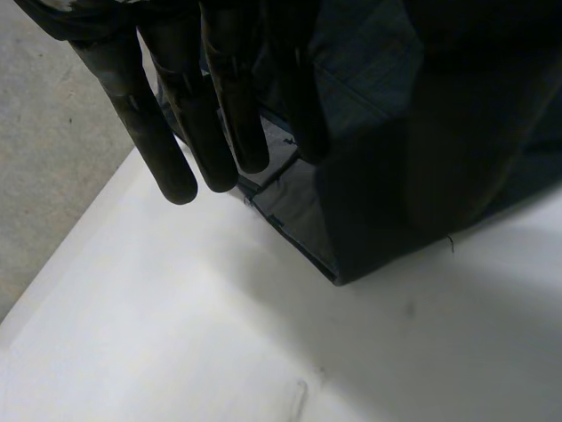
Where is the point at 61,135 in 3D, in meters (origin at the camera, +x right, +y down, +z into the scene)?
(-0.349, -0.120, 0.554)

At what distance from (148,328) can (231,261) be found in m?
0.074

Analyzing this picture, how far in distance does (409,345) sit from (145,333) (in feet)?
0.556

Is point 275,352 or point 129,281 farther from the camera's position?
point 129,281

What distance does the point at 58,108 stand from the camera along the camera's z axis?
0.545 metres

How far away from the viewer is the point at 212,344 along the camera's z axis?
17.8cm

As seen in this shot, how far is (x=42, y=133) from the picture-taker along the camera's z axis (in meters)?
0.539

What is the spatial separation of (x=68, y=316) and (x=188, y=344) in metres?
0.192

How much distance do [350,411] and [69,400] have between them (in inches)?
8.26

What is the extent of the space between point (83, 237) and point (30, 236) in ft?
0.498

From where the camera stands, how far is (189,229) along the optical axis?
26.4 cm

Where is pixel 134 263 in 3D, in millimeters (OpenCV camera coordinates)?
(-122, 44, 291)

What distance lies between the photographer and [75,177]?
1.882 ft

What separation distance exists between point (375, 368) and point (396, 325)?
17 millimetres

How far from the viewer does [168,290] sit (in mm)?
233

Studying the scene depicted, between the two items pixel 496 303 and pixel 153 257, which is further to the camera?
pixel 153 257

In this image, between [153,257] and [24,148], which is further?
[24,148]

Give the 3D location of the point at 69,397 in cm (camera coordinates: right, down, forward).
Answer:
(-14.3, 12.7, 23.5)

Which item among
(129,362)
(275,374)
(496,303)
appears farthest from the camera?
(129,362)

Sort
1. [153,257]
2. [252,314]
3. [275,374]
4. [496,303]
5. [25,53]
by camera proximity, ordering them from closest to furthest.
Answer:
[496,303] < [275,374] < [252,314] < [153,257] < [25,53]

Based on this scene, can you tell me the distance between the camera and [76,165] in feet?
1.878

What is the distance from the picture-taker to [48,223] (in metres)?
0.562

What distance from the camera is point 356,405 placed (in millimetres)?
120
